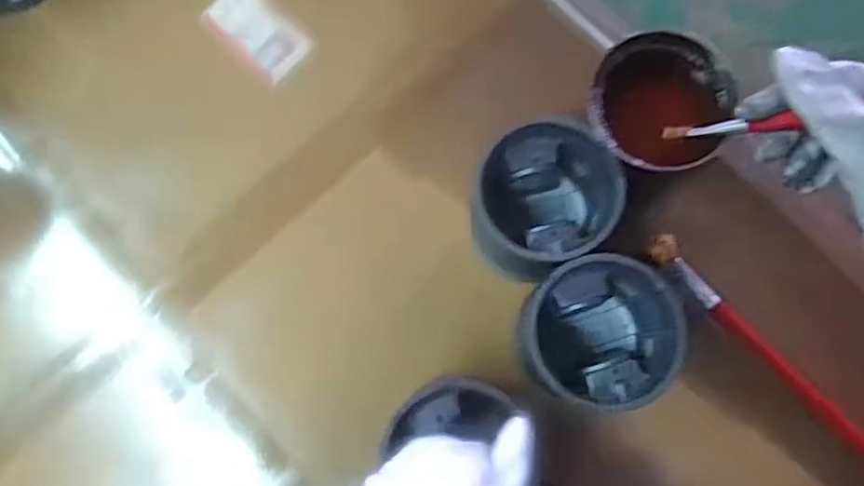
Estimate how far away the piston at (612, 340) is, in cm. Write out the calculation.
Edge pixels: (517, 331), (688, 331)
Real size ≈ 11.0 cm
Size in pixels = 688 − 517 = 171 px
Focal length ≈ 620 px
Distance = focal length × real size / size in pixels = 620 × 11.0 / 171 = 39.9 cm
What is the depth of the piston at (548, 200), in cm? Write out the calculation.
Edge pixels: (538, 121), (538, 282)
Real size ≈ 10.8 cm
Size in pixels = 282 − 121 = 161 px
Distance = focal length × real size / size in pixels = 620 × 10.8 / 161 = 41.6 cm
